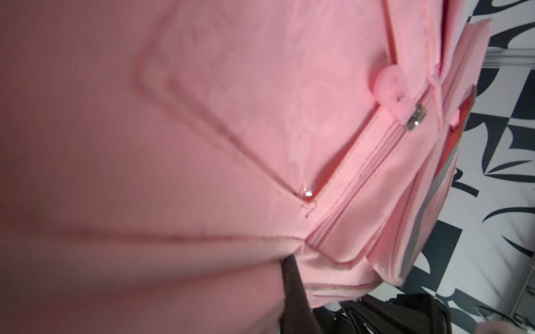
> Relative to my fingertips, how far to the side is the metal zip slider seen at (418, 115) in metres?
right by 0.074 m
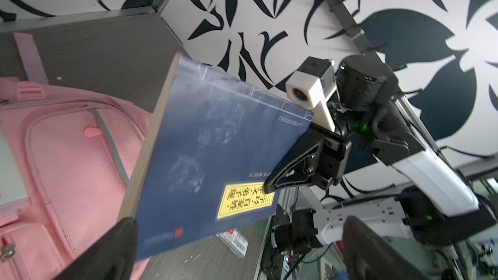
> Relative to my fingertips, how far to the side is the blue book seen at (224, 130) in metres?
left by 0.008 m
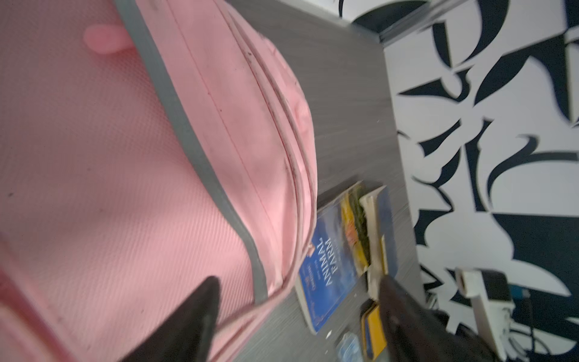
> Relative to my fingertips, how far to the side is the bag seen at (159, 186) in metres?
left by 0.093 m
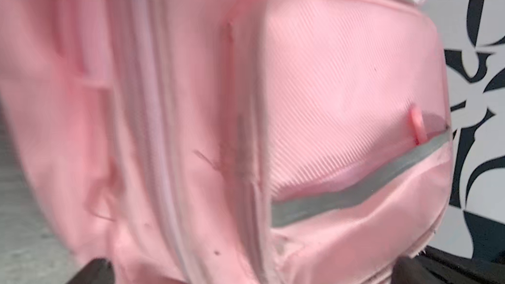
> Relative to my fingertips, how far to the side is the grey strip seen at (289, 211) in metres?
right by 0.019 m
